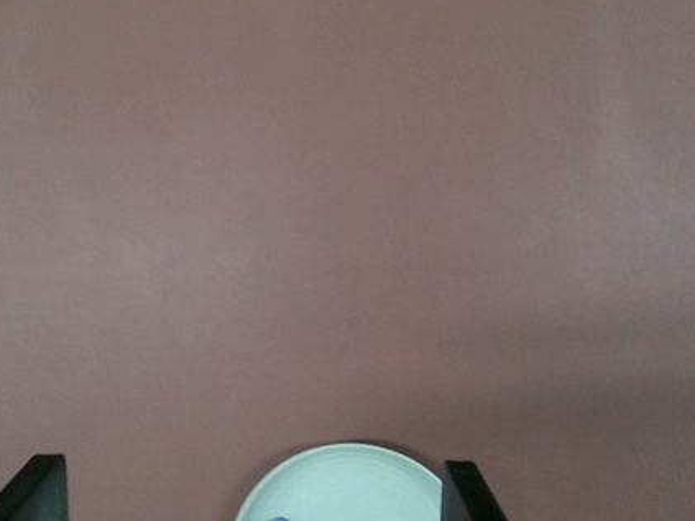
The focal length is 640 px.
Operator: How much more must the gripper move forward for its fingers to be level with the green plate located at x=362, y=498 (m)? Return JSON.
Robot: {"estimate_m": 0.347}
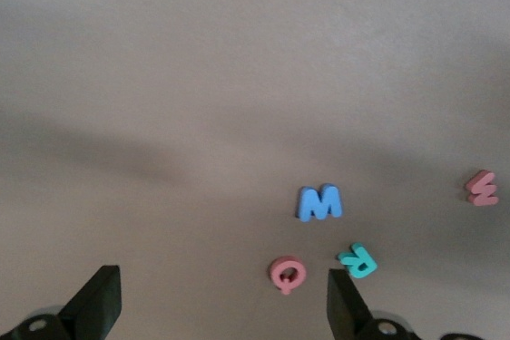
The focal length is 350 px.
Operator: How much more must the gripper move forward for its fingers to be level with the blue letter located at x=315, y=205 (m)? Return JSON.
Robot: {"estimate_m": 0.148}
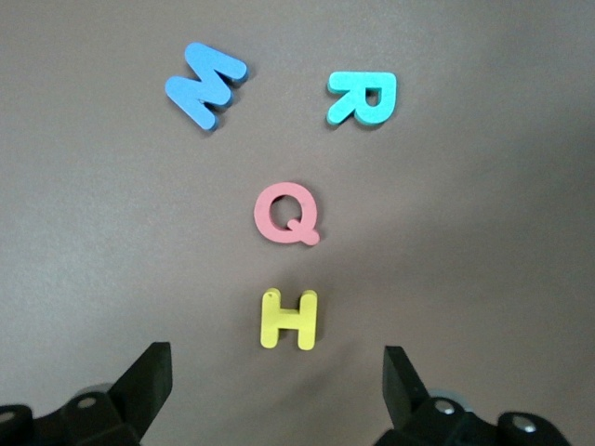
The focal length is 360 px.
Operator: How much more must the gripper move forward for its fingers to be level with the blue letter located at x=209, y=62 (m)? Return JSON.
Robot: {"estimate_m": 0.026}
